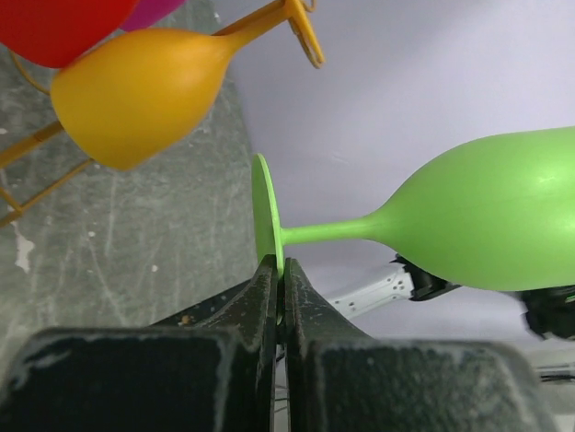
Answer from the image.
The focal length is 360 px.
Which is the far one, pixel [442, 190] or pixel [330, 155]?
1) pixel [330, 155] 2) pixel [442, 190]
1
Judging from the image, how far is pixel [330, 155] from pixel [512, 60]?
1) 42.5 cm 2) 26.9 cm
1
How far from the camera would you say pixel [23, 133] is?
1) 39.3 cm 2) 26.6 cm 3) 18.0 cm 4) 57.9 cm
1
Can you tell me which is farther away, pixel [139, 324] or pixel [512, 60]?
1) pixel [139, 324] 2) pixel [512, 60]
2
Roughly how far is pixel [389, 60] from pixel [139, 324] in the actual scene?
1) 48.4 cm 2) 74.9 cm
2
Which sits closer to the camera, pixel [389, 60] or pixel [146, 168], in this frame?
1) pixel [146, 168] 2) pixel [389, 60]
1
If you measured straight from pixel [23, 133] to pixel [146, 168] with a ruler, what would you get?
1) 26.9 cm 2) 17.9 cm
2
